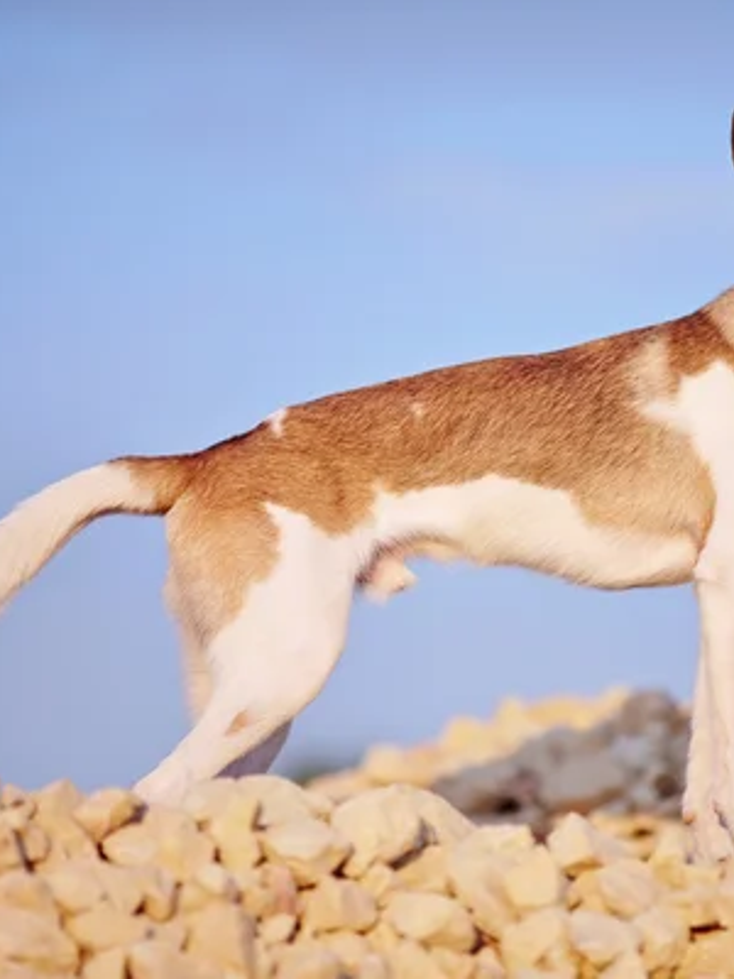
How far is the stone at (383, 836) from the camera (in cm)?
465.6
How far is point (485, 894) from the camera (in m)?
4.61
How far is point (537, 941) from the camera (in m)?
4.51
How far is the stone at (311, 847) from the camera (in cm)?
450.8
